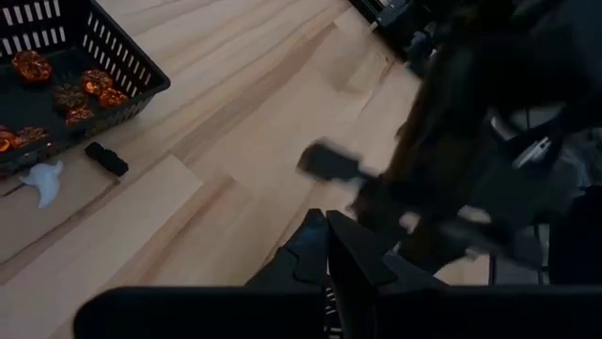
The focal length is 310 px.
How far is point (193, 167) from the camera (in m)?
0.298
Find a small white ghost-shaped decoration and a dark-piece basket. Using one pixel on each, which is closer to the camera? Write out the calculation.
Small white ghost-shaped decoration: at (42, 178), depth ~ 22.7 cm
Dark-piece basket: at (66, 28), depth ~ 26.4 cm
Compare the depths: 22.7 < 26.4
Answer: small white ghost-shaped decoration
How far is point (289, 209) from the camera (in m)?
0.340
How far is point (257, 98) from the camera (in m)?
0.383
